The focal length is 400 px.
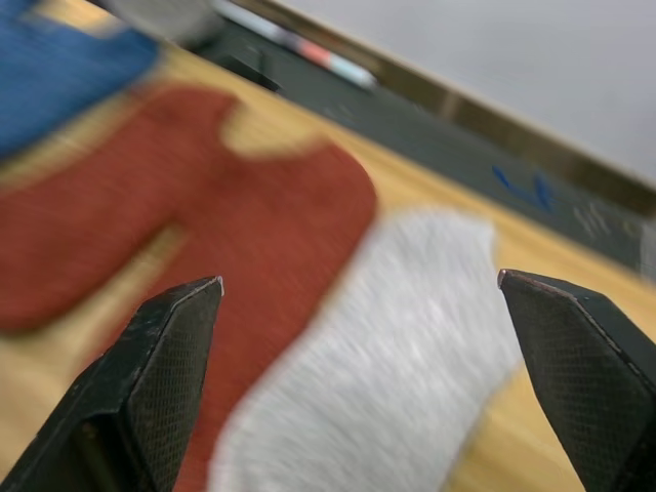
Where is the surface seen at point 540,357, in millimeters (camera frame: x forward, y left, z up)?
(85, -46, -26)

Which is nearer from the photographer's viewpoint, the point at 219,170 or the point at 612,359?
the point at 612,359

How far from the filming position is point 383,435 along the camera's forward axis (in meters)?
0.164

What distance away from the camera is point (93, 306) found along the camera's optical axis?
19.3 centimetres

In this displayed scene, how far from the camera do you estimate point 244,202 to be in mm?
225

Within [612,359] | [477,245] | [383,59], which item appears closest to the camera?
[612,359]

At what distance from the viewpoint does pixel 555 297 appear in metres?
0.080

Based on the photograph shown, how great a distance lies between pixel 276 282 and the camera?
200 millimetres

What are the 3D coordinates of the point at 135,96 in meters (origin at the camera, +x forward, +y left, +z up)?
(0.261, 0.126, 0.094)

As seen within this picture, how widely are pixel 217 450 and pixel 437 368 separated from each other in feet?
0.329

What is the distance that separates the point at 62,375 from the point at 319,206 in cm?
15.0

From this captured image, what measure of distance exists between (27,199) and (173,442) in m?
0.202

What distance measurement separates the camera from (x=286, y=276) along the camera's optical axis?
7.94 inches

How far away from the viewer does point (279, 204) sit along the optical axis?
0.739 feet

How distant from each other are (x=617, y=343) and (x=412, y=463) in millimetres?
122

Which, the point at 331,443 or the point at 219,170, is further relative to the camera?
the point at 219,170

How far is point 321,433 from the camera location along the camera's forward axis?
16.4 centimetres

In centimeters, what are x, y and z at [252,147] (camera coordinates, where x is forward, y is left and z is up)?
(25.2, 4.6, 5.8)

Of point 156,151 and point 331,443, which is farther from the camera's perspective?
point 156,151

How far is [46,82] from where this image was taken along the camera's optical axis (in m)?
0.259

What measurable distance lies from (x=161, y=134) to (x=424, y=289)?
184 mm

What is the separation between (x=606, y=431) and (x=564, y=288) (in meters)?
0.027

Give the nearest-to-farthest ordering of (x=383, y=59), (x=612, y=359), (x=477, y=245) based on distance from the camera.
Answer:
(x=612, y=359)
(x=477, y=245)
(x=383, y=59)
